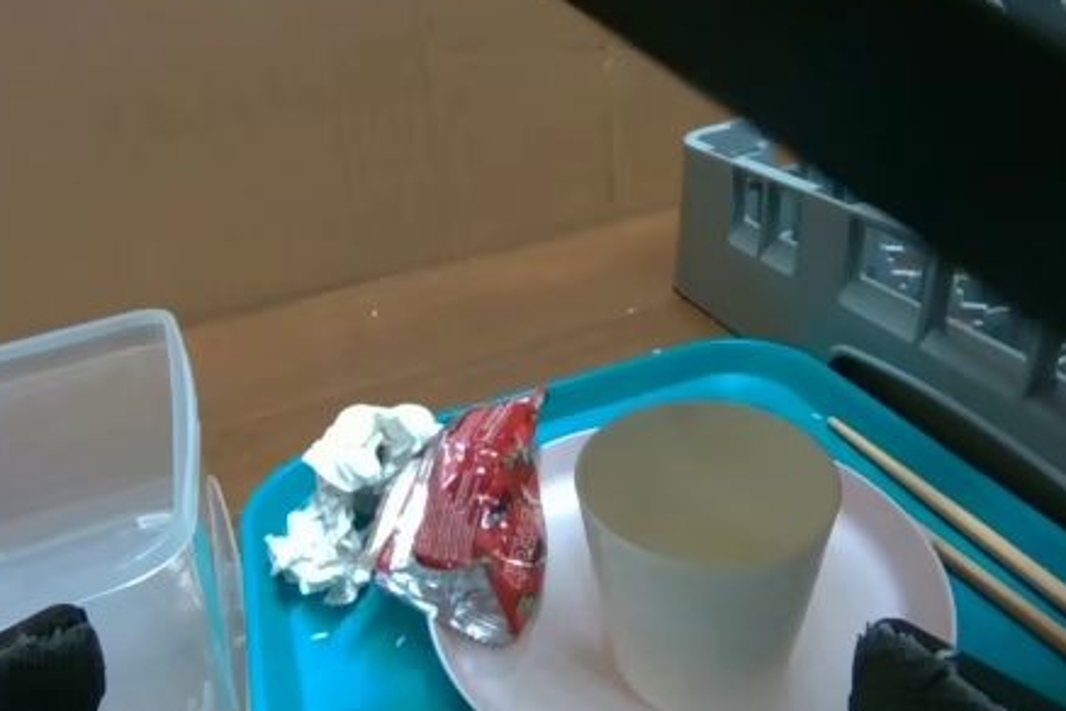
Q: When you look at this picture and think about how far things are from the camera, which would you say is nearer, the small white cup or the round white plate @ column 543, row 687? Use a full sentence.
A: Of the small white cup and the round white plate @ column 543, row 687, the lower depth value goes to the small white cup.
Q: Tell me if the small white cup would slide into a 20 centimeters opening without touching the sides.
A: Yep.
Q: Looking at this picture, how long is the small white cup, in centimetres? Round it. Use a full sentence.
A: The object referred to as the small white cup is roughly 10 centimeters long.
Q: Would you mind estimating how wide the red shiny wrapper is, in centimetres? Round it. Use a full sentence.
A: Width-wise, the red shiny wrapper comes in at 6 centimeters.
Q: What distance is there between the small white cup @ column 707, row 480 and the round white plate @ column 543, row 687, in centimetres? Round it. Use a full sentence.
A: In the real scene, the small white cup @ column 707, row 480 and the round white plate @ column 543, row 687 are separated by 10 centimeters, point to point.
